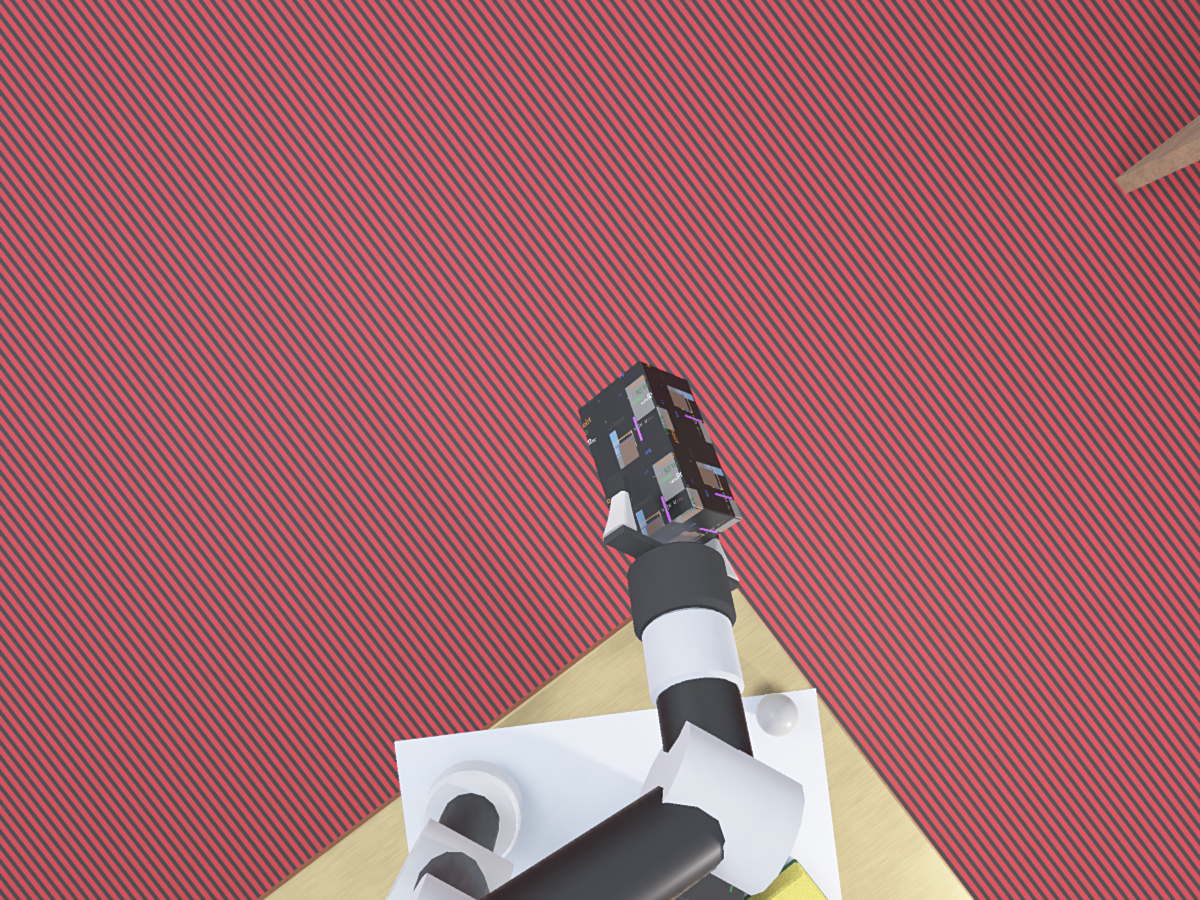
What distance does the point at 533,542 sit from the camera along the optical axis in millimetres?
1642

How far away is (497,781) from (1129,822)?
1353mm

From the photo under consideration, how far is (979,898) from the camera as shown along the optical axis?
5.425ft

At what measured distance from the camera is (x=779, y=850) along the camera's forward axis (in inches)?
20.58

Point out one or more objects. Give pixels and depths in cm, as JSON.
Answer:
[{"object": "box", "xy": [659, 455], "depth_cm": 69.0}]

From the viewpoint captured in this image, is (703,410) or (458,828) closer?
(458,828)

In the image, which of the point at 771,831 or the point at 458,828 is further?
the point at 458,828

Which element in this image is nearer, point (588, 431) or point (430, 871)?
point (430, 871)

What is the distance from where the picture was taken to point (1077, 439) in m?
1.639

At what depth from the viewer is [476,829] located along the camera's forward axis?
788 millimetres

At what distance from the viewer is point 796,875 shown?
33.97 inches

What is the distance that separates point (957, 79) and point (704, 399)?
71.4 centimetres

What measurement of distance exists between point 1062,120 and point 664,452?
1.344 meters

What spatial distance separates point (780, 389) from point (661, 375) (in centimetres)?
94.2

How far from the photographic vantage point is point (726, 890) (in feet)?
2.665

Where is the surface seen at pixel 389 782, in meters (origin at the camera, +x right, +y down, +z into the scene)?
(-0.374, 0.591, 1.649)

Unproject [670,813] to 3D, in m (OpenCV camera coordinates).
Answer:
(0.039, 0.202, 0.516)

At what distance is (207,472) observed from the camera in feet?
5.377
